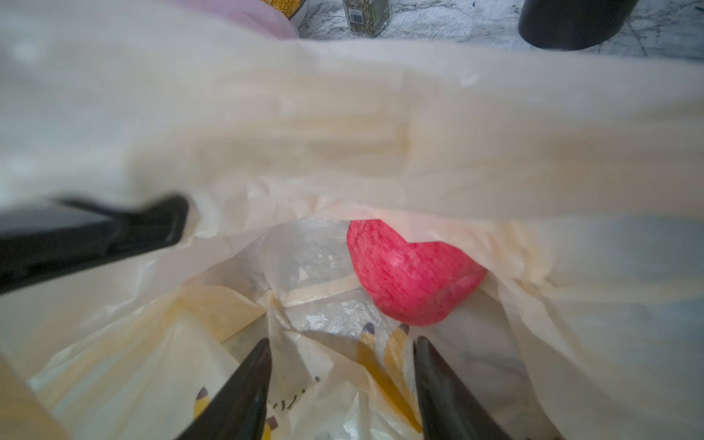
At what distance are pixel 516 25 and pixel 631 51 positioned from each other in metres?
0.098

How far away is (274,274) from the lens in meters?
0.200

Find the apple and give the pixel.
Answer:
(411, 278)

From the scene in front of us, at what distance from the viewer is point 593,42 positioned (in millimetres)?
214

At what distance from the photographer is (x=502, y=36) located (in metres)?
0.257

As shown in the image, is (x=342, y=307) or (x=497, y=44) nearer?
(x=342, y=307)

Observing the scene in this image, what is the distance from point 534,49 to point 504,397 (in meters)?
0.278

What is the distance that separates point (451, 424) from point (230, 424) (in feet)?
0.189

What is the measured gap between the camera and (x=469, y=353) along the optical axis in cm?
14.4

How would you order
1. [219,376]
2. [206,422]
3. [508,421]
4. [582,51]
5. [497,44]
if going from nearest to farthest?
[206,422] → [508,421] → [219,376] → [582,51] → [497,44]

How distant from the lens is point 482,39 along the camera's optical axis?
0.865ft

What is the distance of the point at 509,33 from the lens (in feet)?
0.837

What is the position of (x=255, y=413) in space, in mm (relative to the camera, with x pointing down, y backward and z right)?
(61, -81, -29)

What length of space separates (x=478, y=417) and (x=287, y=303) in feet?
0.485

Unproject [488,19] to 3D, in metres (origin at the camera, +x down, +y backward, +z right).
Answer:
(-0.201, -0.273, 0.163)

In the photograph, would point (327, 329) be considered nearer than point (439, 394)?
No

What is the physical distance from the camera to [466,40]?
0.270 metres

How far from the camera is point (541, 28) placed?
220 mm
